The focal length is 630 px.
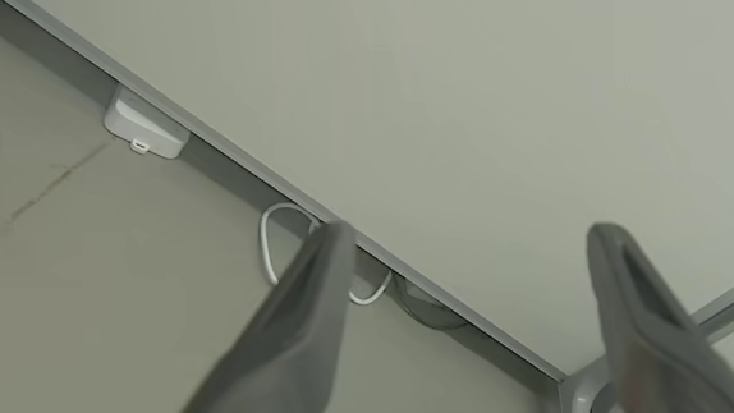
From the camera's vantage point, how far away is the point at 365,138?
768 millimetres

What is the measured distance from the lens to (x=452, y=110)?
722mm

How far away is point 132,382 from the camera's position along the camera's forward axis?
632 mm

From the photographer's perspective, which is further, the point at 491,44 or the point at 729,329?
the point at 729,329

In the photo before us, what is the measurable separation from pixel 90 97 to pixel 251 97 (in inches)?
8.16

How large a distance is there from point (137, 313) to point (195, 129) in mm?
237

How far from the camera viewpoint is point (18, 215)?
67.5 cm

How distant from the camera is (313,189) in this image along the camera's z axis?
82.6 cm

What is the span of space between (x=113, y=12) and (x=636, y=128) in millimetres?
599

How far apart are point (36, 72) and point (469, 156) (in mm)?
515

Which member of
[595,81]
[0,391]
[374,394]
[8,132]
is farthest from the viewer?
[374,394]

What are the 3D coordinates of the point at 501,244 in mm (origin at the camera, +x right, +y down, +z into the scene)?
(180, 51, 820)

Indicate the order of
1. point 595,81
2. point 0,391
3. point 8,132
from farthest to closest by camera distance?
point 8,132, point 595,81, point 0,391

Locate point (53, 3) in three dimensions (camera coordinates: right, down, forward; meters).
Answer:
(-0.338, -0.224, 0.751)

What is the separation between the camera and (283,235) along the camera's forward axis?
34.29 inches

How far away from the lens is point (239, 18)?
2.338ft

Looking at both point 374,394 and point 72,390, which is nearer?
point 72,390

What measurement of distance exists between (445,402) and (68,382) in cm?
46.3

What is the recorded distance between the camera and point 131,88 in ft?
2.586

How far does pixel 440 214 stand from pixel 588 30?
29.9cm

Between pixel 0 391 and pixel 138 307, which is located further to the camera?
pixel 138 307

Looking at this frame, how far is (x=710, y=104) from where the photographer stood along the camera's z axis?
65.1cm

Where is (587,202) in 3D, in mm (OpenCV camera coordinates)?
(278, -5, 756)
